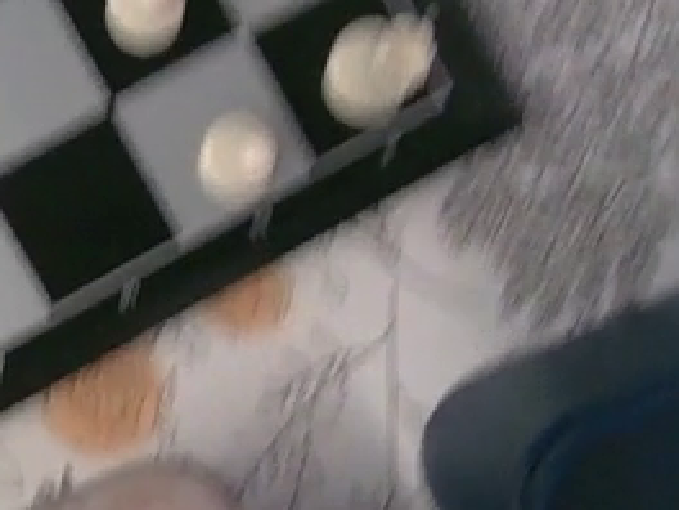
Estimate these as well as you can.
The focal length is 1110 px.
Q1. If you measured straight from point (405, 142) to point (649, 434) with a ruler, what would you get (millimeters)? Digits only.
A1. 93

Q2. So how far away from us is point (88, 428) in this picture (millimeters)? Digits only.
A2. 242

Q3. Tell me the distance from the viewpoint to point (641, 186). Use millimeters. Digits only.
A3. 272

Q4. I'd like the distance from the camera to point (448, 63). Use millimeters. Digits only.
A4. 242

Q5. dist point (384, 467) to point (88, 428) (millimeters)? Digits only.
A5. 69

Q6. Work out how far point (405, 142) is from the camera's viewpoint. Use millimeters. Digits only.
A6. 241

Q7. How far into the scene is point (345, 315), counting from the camera (millimeters)? Digits only.
A7. 256

Q8. What's the distance from my viewpoint to point (649, 434) (millimeters)? Digits only.
A8. 273

